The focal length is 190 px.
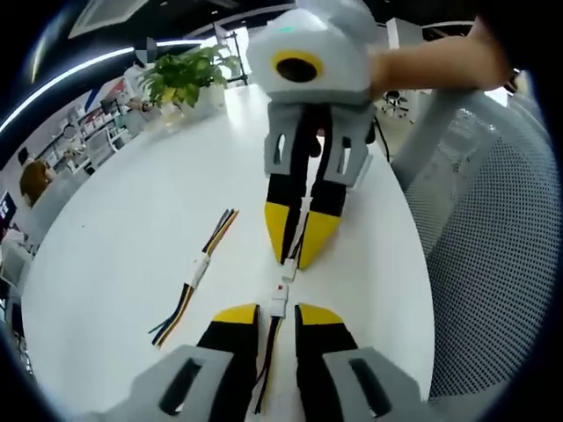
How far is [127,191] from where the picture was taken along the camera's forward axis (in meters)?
0.303

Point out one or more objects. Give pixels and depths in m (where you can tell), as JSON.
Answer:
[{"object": "potted plant", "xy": [179, 75], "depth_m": 0.424}, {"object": "grey mesh chair", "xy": [493, 264]}, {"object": "round white table", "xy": [114, 229]}]

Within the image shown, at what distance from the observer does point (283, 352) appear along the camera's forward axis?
10.2 centimetres

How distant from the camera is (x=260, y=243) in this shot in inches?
6.69

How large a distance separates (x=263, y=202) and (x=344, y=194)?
0.104 meters

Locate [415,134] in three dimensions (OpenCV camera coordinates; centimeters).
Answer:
(19.0, -11.7, 18.7)

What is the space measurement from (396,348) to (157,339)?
0.612 ft

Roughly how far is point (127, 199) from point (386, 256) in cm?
42.4

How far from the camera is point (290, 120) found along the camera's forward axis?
0.433 feet

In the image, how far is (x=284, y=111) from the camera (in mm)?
131

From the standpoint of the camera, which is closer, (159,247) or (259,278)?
(259,278)

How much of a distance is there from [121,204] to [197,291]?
0.285 meters

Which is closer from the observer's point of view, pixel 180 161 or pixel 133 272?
pixel 133 272

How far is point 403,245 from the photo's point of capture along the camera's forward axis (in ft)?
0.477

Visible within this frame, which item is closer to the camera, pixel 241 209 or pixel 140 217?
pixel 241 209

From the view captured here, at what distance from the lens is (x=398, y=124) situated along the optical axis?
2570 millimetres

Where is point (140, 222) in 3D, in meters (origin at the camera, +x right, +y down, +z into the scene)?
(-0.202, 0.007, 0.217)

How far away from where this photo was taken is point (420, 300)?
0.352 feet
